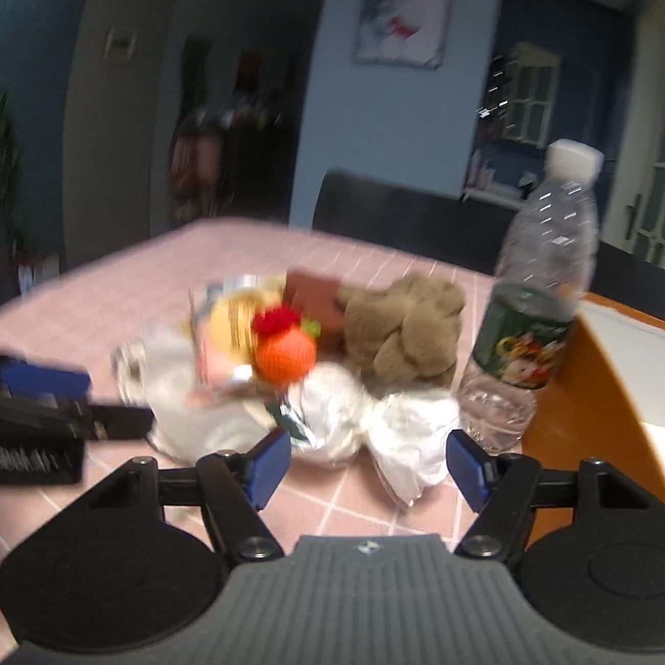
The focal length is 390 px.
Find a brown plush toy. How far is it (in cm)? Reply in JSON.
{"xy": [403, 331], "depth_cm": 24.7}
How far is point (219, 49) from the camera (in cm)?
223.9
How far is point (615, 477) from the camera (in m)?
0.08
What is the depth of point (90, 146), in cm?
160.3
